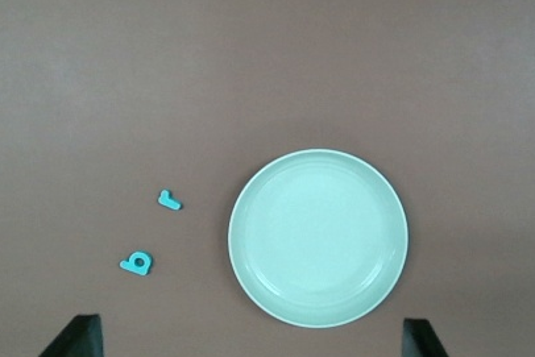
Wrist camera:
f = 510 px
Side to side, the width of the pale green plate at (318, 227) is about 20 cm.
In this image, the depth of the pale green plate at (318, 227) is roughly 58 cm.
